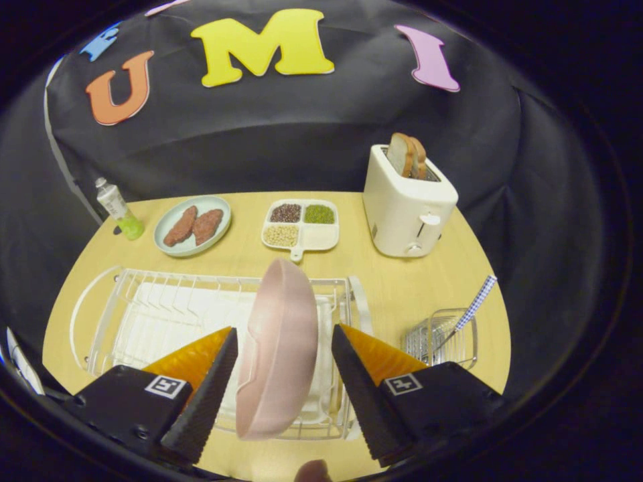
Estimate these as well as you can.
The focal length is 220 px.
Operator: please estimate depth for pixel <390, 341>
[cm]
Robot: Relative to the camera, pixel <390, 341> sits at a depth of 28.8 cm.
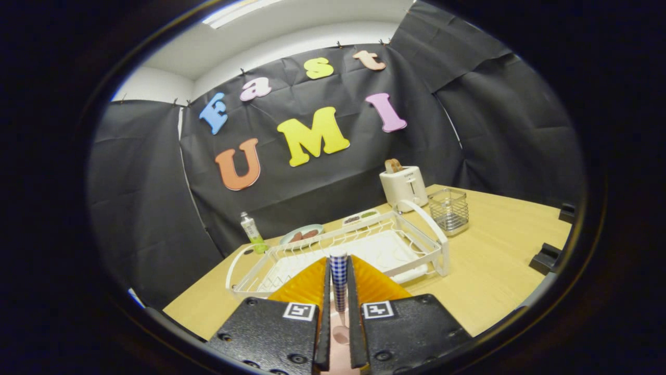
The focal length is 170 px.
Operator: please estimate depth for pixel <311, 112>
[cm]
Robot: Relative to the camera, pixel <311, 112> sits at a depth of 82.2 cm.
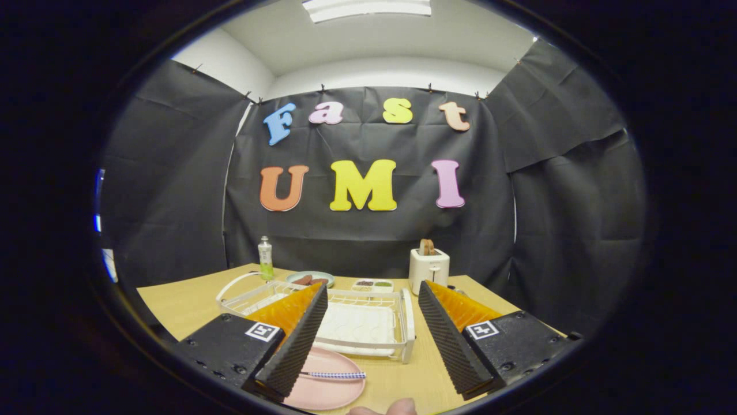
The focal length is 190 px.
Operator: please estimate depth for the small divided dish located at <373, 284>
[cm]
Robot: Relative to the camera, the small divided dish located at <373, 284> sits at a depth of 66.9 cm.
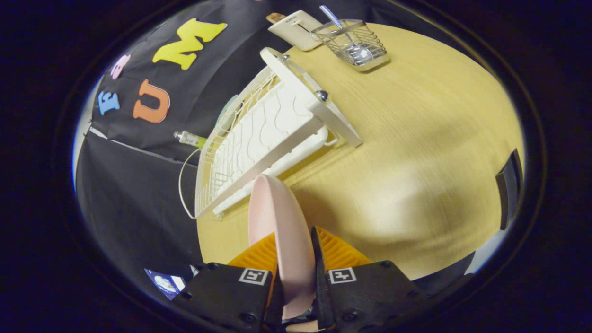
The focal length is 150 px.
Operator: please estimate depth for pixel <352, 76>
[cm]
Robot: Relative to the camera, pixel <352, 76> sits at a depth of 19.2 cm.
